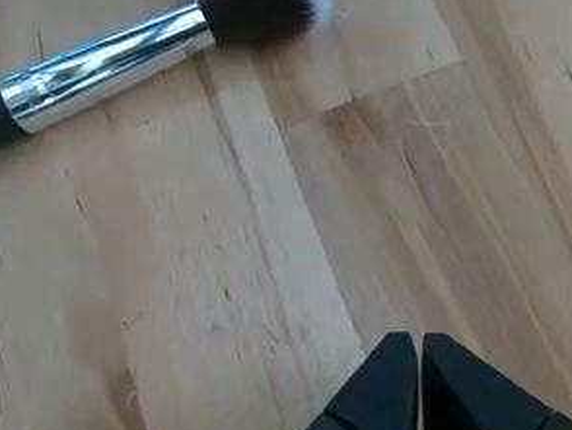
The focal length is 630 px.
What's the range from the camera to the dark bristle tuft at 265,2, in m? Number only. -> 0.135
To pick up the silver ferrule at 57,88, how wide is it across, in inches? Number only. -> 0.5
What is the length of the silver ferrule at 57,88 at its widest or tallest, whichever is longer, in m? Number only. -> 0.045
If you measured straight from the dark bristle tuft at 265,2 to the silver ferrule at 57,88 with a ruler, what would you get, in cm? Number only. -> 4.8
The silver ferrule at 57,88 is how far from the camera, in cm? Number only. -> 13.3
